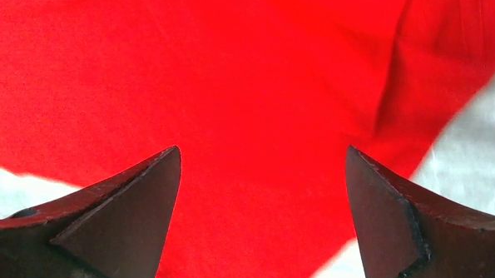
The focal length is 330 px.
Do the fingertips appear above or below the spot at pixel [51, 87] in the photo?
Below.
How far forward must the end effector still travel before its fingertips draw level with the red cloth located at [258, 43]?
Approx. 97 mm.
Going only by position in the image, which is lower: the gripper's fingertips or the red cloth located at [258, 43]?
The gripper's fingertips.
